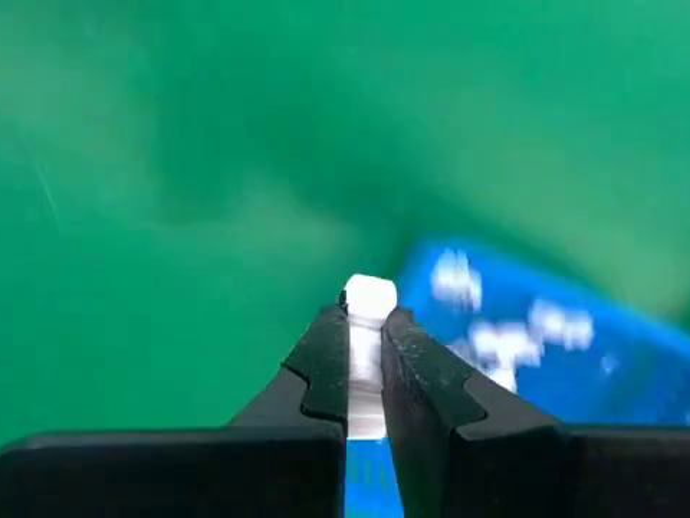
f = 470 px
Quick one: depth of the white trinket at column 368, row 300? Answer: Approx. 0.104 m
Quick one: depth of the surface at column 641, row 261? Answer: Approx. 0.224 m
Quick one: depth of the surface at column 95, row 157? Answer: Approx. 0.183 m
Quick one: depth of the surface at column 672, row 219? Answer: Approx. 0.219 m
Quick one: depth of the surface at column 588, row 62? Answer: Approx. 0.191 m
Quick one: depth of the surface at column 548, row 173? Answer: Approx. 0.205 m
